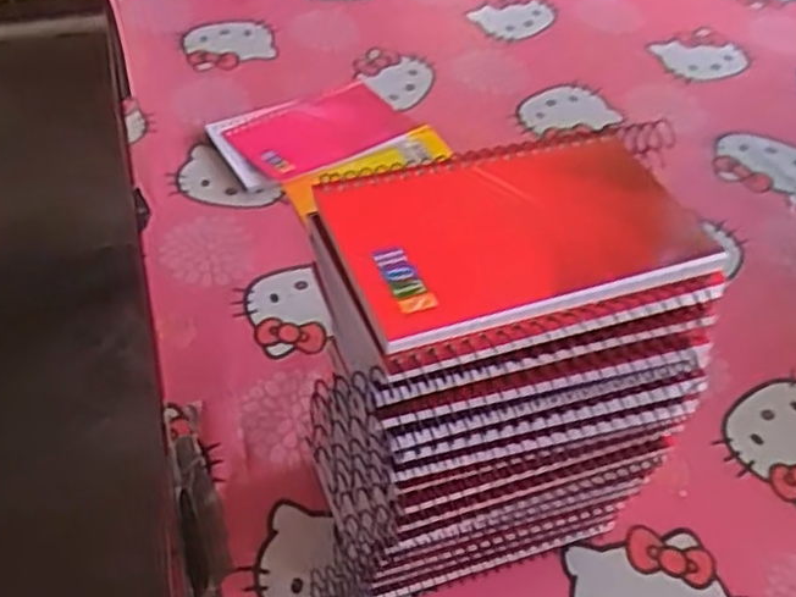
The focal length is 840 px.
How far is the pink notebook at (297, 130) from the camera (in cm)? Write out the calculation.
Edge pixels: (228, 166), (404, 115)
True span ≈ 13.8 cm
Apparent span = √((404 − 228)² + (166 − 115)²) = 183 px
Depth = focal length × true span / apparent span = 840 × 13.8 / 183 = 63.3 cm
